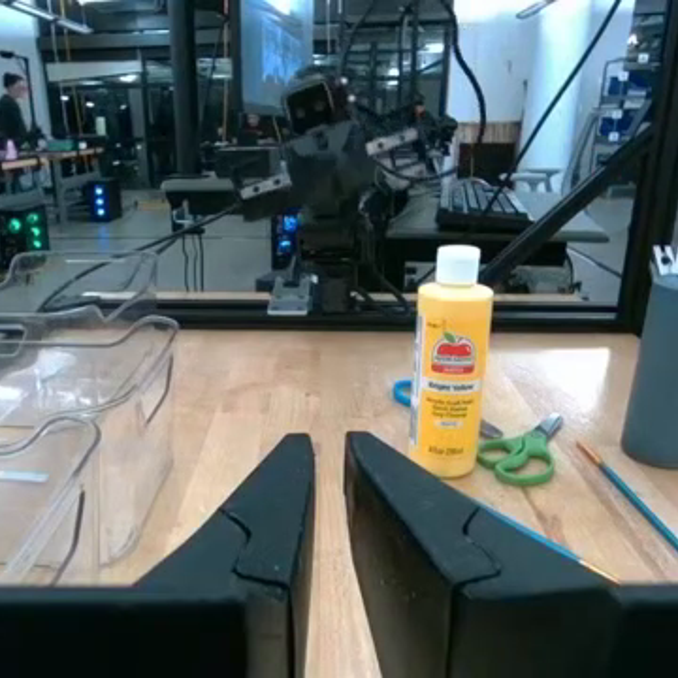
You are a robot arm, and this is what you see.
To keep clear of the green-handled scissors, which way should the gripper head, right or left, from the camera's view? left
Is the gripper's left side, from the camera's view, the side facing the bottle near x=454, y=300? no
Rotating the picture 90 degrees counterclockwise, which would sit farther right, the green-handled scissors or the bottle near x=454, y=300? the green-handled scissors
